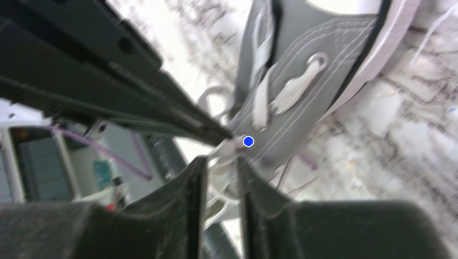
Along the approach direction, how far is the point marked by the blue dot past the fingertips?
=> 0.4 inches
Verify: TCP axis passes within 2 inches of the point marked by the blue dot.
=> yes
